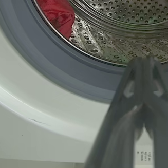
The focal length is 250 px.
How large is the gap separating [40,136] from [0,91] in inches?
3.86

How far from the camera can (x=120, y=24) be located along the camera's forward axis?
74.3 centimetres

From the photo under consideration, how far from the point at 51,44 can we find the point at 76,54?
0.047 m

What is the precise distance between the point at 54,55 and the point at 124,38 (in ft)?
1.215

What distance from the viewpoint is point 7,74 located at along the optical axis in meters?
0.423

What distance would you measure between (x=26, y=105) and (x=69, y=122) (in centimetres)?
7.3

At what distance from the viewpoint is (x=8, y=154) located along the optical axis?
526 mm

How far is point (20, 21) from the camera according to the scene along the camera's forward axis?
36.0 centimetres

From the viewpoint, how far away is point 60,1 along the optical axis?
48.3 cm

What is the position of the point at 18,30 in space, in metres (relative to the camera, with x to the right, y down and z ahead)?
(-0.085, -0.072, 0.364)

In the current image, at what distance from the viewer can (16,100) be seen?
0.443m

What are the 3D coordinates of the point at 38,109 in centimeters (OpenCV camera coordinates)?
(-7.0, 3.9, 44.9)

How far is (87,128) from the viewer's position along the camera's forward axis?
17.82 inches

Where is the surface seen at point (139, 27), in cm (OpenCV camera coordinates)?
(16.2, -17.0, 74.2)

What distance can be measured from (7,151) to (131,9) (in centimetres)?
46.4

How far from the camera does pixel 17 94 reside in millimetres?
441

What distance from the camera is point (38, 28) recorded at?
406 mm
